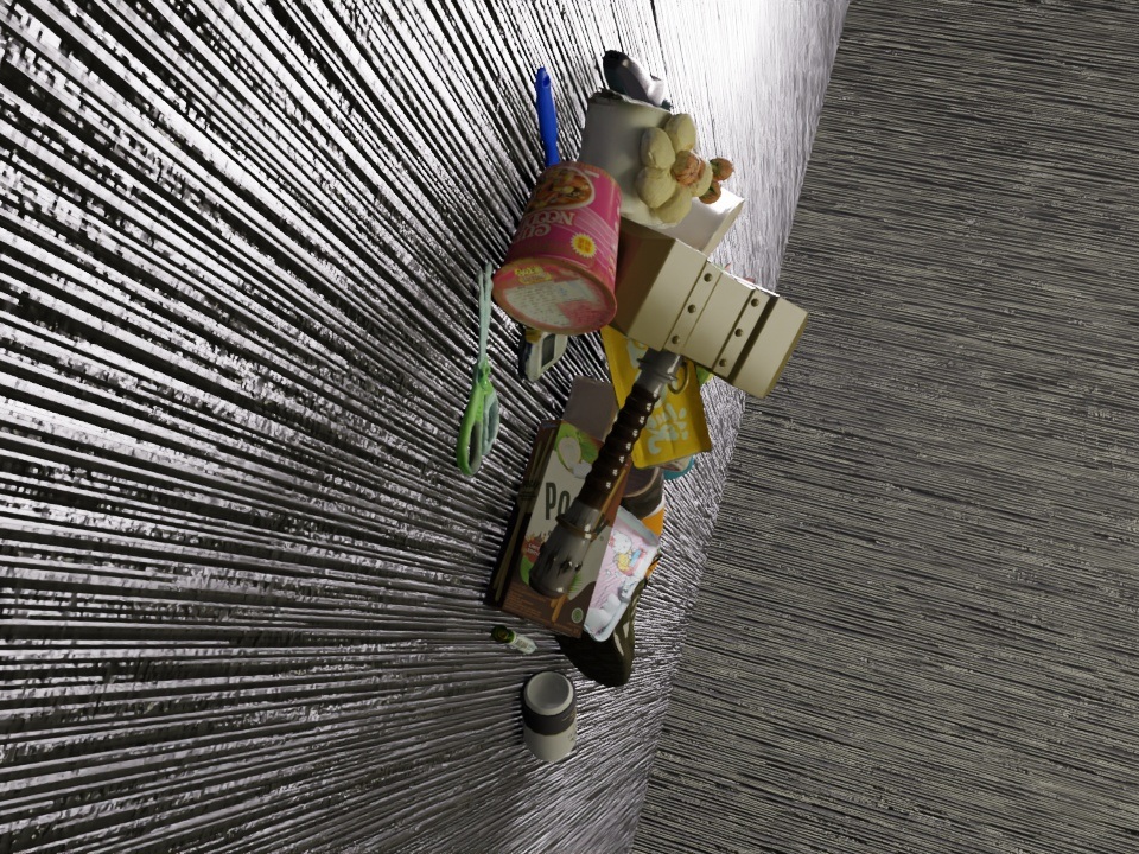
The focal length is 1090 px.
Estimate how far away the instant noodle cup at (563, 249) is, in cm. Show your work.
Edges: (563, 162), (563, 335)
Physical size across the view: about 13.5 cm
Size in pixels = 335 - 162 = 173 px
Depth = focal length * physical size / size in pixels = 1090 * 13.5 / 173 = 85.1 cm
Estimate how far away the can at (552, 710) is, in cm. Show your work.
Edges: (548, 670), (548, 762)
Physical size across the view: about 10.8 cm
Size in pixels = 762 - 670 = 92 px
Depth = focal length * physical size / size in pixels = 1090 * 10.8 / 92 = 128.0 cm
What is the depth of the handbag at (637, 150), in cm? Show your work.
Edges: (583, 161), (710, 161)
Physical size across the view: about 11.6 cm
Size in pixels = 710 - 583 = 127 px
Depth = focal length * physical size / size in pixels = 1090 * 11.6 / 127 = 99.6 cm
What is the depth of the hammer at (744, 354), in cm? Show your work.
Edges: (653, 231), (554, 598)
Physical size across the view: about 33.2 cm
Size in pixels = sqrt((653 - 554)^2 + (598 - 231)^2) = 380 px
Depth = focal length * physical size / size in pixels = 1090 * 33.2 / 380 = 95.2 cm
